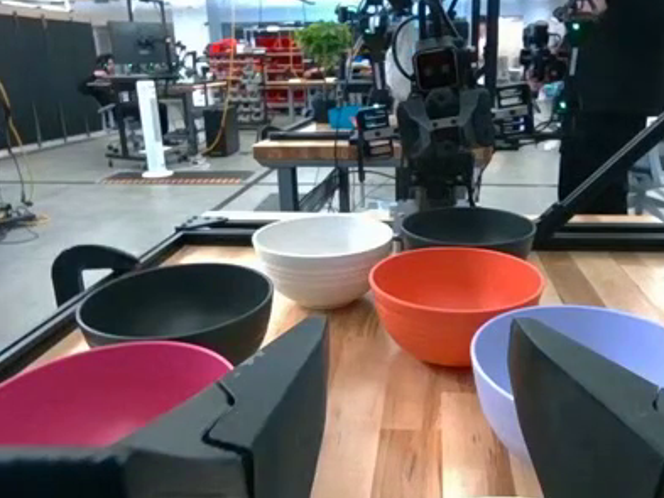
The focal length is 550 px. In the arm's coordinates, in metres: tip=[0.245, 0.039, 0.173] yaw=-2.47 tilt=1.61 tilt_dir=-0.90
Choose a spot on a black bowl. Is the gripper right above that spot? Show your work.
Black bowl: at (200, 304)
Spot straight below the gripper: below the picture
Gap right in the picture: about -0.181 m
Gap up in the picture: about 0.370 m
Picture right, in the arm's axes = (cos(yaw), sin(yaw)) = (cos(-2.47), sin(-2.47)) = (-0.783, -0.622)
Picture up, in the arm's axes = (-sin(yaw), cos(yaw)) = (0.622, -0.783)
Move = gap right * picture right + gap up * picture up = -0.181 * (-0.783, -0.622) + 0.370 * (0.622, -0.783) = (0.372, -0.177) m
Goal = tip + move = (0.245, 0.039) + (0.372, -0.177) = (0.617, -0.138) m
Distance to move = sqrt(0.372^2 + (-0.177)^2) = 0.412 m
Lined up (within 0.02 m)? 0.412 >= 0.02, so no
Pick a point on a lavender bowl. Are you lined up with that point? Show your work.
Lavender bowl: at (636, 343)
Spot straight below the gripper: below the picture
Gap right in the picture: about 0.167 m
Gap up in the picture: about 0.245 m
Picture right, in the arm's axes = (cos(yaw), sin(yaw)) = (cos(-2.47), sin(-2.47)) = (-0.783, -0.622)
Picture up, in the arm's axes = (-sin(yaw), cos(yaw)) = (0.622, -0.783)
Move = gap right * picture right + gap up * picture up = 0.167 * (-0.783, -0.622) + 0.245 * (0.622, -0.783) = (0.022, -0.296) m
Goal = tip + move = (0.245, 0.039) + (0.022, -0.296) = (0.267, -0.257) m
Distance to move = sqrt(0.022^2 + (-0.296)^2) = 0.297 m
Lined up (within 0.02 m)? 0.297 >= 0.02, so no
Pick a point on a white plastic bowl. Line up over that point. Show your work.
White plastic bowl: at (304, 259)
Spot straight below the gripper: below the picture
Gap right in the picture: about -0.086 m
Gap up in the picture: about 0.407 m
Picture right, in the arm's axes = (cos(yaw), sin(yaw)) = (cos(-2.47), sin(-2.47)) = (-0.783, -0.622)
Picture up, in the arm's axes = (-sin(yaw), cos(yaw)) = (0.622, -0.783)
Move = gap right * picture right + gap up * picture up = -0.086 * (-0.783, -0.622) + 0.407 * (0.622, -0.783) = (0.320, -0.265) m
Goal = tip + move = (0.245, 0.039) + (0.320, -0.265) = (0.565, -0.226) m
Distance to move = sqrt(0.320^2 + (-0.265)^2) = 0.415 m
Lined up before moving (within 0.02 m)? 0.415 >= 0.02, so no
